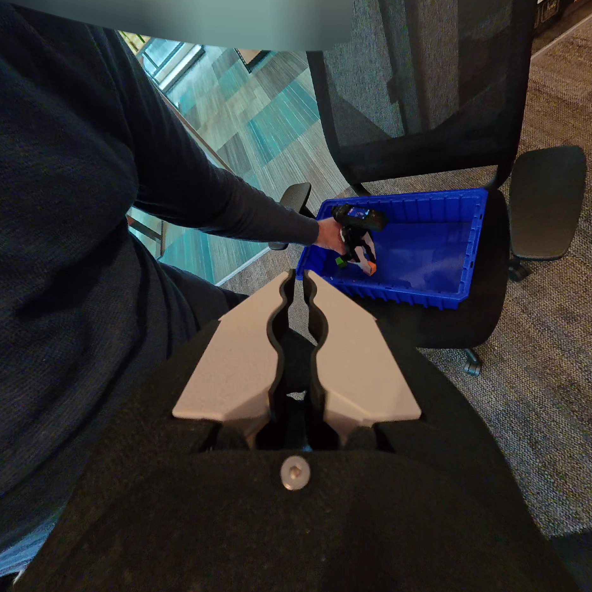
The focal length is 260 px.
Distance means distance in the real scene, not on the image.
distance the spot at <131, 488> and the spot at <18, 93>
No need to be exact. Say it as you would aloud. twenty centimetres
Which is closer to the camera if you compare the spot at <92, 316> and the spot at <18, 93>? the spot at <18, 93>
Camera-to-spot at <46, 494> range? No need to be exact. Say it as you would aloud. seventeen centimetres
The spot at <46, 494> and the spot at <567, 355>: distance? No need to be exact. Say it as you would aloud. one hundred twenty-four centimetres
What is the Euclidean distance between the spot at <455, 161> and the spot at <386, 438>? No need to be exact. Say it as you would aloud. eighty-seven centimetres
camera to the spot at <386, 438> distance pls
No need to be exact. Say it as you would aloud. six centimetres
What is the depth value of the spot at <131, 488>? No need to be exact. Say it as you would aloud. five centimetres
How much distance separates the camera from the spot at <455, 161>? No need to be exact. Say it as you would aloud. seventy centimetres
